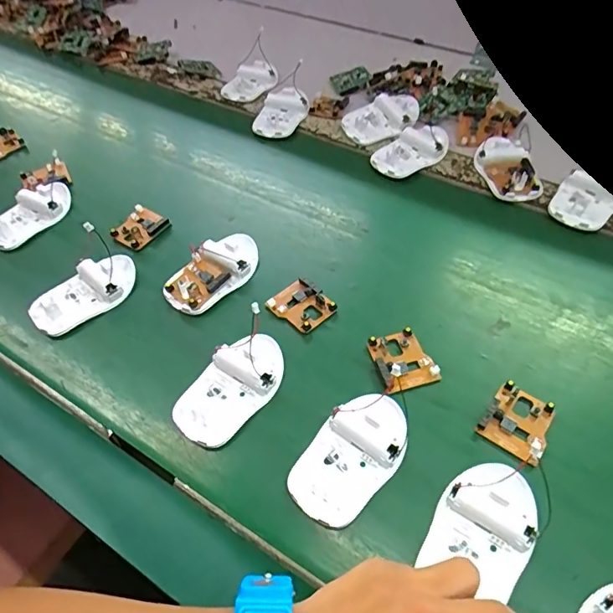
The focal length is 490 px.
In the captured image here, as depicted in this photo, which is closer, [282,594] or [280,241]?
[282,594]

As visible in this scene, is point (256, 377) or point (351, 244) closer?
point (256, 377)

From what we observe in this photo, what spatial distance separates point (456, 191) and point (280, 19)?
366 millimetres

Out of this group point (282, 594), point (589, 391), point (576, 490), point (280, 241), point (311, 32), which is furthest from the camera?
point (311, 32)

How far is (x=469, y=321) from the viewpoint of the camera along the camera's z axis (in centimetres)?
41.4

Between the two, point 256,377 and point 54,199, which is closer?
point 256,377

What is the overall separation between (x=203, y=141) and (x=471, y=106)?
333mm

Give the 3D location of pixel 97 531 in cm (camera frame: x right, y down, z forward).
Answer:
(-14.1, 15.2, 33.0)

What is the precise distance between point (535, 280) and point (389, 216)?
15.4 cm

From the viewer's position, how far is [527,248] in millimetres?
467

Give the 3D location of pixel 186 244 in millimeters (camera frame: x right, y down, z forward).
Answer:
(-118, -61, 480)

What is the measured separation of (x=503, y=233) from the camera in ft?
1.585

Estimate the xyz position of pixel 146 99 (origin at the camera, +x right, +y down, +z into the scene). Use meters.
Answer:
(-0.222, -0.288, 0.678)

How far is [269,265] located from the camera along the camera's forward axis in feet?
1.541

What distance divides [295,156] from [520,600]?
1.586 feet

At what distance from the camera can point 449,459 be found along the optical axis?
344mm

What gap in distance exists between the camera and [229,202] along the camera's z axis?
53.2 centimetres

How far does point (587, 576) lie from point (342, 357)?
0.702 feet

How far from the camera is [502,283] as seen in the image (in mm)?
438

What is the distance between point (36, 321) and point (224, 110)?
0.365 m

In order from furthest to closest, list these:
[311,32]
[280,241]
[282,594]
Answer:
[311,32] > [280,241] > [282,594]

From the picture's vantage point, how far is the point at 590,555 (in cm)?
30.5

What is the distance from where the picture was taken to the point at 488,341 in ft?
1.320
